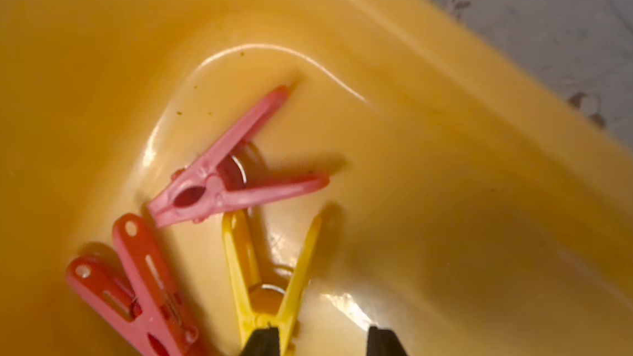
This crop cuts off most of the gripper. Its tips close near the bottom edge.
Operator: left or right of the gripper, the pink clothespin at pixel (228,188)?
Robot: Left
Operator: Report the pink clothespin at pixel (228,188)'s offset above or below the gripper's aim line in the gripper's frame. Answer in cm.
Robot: 2.6 cm up
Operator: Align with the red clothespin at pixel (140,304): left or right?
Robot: Left
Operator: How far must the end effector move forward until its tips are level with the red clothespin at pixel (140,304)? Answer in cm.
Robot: Roughly 2.3 cm
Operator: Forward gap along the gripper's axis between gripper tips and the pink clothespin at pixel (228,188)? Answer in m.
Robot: Roughly 0.031 m
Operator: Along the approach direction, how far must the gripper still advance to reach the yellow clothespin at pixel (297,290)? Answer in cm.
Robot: Roughly 1.9 cm
